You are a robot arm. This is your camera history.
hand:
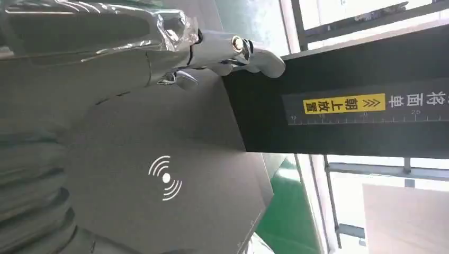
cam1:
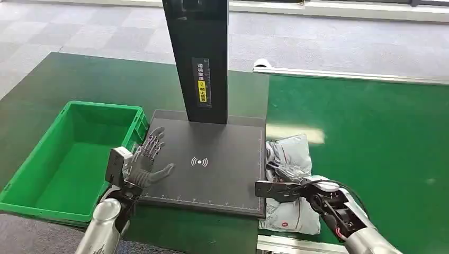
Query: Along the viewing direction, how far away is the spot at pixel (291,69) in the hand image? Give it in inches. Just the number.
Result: 11.7
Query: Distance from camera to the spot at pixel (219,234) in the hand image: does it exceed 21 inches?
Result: No
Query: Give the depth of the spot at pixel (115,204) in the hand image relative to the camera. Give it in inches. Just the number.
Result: 8.5
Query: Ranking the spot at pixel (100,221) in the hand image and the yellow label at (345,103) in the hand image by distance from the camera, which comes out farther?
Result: yellow label at (345,103) in the hand image
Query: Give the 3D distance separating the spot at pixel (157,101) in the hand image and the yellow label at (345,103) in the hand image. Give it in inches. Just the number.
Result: 8.9
